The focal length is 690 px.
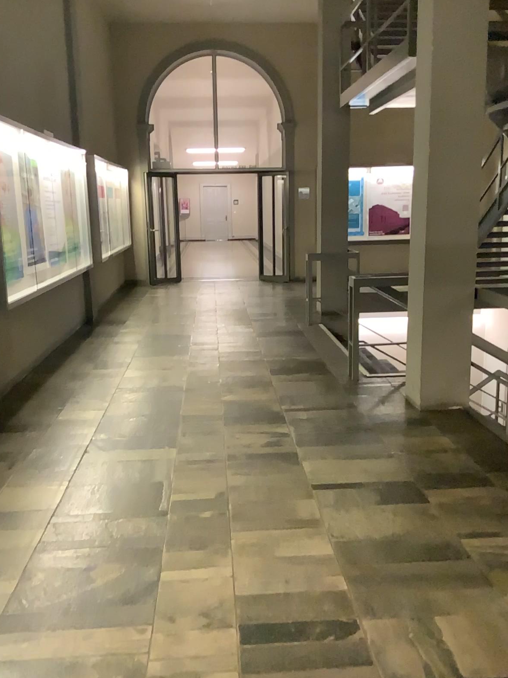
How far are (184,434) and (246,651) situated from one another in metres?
2.34

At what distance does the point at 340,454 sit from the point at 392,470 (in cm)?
38

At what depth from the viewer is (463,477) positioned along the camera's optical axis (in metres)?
3.82

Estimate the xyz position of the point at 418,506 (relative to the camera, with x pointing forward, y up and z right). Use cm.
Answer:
(345, -84, 83)

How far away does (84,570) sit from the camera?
2.88m

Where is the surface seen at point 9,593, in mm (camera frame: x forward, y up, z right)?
(2720, -1011, -970)

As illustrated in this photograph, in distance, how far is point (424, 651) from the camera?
90.6 inches

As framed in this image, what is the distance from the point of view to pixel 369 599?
2.63m

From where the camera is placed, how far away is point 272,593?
106 inches

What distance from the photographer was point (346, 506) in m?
3.47

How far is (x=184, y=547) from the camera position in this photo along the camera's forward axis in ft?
10.0

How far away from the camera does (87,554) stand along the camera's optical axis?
301 centimetres

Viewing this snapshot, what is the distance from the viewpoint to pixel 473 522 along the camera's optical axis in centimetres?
326

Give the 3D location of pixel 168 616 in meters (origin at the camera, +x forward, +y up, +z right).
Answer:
(2.55, -1.03, -0.32)
